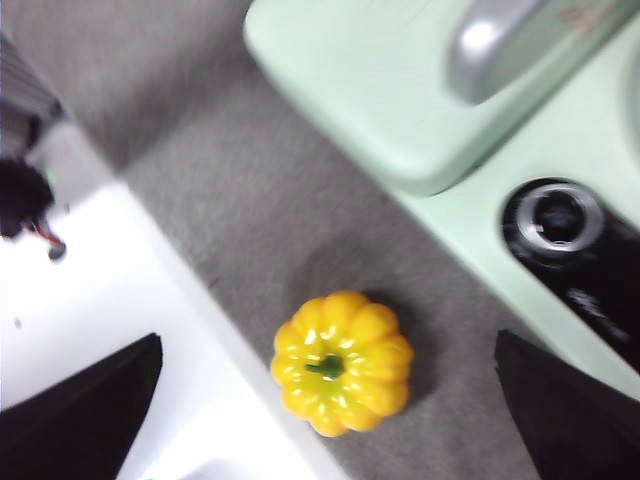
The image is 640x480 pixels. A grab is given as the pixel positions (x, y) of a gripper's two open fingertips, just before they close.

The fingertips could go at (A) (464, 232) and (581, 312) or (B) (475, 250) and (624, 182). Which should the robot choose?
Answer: B

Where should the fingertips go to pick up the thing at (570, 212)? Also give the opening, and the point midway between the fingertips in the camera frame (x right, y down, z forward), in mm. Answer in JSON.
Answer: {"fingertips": [[489, 186], [610, 258]], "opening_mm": 65, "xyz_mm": [109, -9, 226]}

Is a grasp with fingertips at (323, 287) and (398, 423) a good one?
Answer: Yes

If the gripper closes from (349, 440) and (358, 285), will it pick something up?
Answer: Yes

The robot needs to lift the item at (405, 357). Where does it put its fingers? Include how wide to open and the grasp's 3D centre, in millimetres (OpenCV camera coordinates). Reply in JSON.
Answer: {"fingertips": [[331, 286], [359, 439]], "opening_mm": 90, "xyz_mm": [10, 73, 273]}

